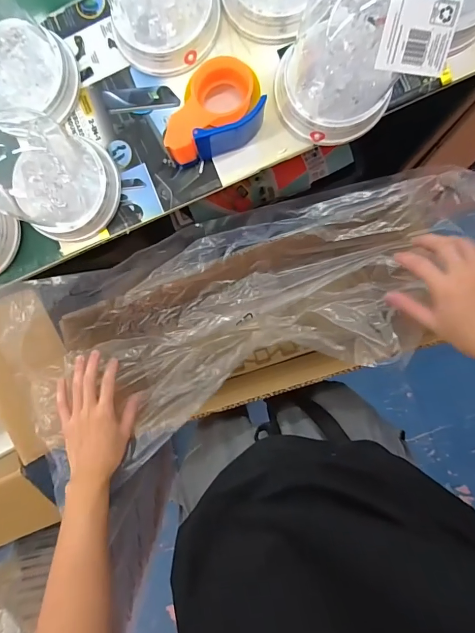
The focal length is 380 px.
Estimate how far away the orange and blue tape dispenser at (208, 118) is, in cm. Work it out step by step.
Edge pixels: (237, 58), (183, 166)
True size ≈ 16.6 cm
Apparent size = sqrt((237 - 183)^2 + (166 - 58)^2) = 121 px
Distance from the camera = focal length * true size / apparent size = 380 * 16.6 / 121 = 52.1 cm
